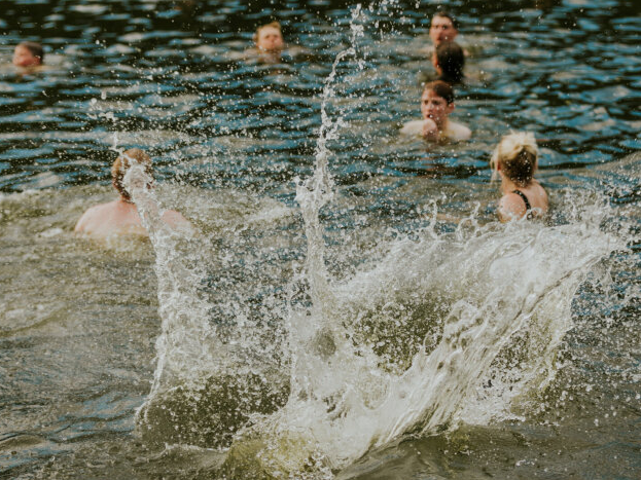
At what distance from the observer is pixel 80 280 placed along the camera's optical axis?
8251mm

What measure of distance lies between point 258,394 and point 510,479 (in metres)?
1.91

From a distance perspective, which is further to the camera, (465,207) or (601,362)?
(465,207)

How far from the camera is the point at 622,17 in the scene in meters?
16.4

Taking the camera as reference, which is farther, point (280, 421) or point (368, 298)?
point (368, 298)

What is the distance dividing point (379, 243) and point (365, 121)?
12.0 feet

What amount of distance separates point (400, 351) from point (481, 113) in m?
6.20

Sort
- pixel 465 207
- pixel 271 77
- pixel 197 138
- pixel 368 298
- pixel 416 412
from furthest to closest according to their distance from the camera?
pixel 271 77 → pixel 197 138 → pixel 465 207 → pixel 368 298 → pixel 416 412

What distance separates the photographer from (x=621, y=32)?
1546 centimetres

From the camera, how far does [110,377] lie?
666cm

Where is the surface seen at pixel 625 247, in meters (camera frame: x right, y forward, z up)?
(2.87, 8.36, -0.07)

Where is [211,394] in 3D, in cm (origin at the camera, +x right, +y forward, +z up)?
(-76, 631, -108)

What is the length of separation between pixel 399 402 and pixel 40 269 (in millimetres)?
4237

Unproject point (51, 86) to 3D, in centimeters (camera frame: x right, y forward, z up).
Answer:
(-396, 1350, 227)

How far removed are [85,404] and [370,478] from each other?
218 cm

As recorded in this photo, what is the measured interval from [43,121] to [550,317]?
26.5 ft

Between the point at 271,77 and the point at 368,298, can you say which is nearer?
the point at 368,298

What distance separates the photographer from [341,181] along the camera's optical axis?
10.2m

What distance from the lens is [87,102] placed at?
1281cm

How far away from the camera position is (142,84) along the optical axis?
522 inches

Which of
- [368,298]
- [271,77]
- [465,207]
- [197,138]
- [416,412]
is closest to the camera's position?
[416,412]

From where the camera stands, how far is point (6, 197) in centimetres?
1002

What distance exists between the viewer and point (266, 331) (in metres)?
7.17
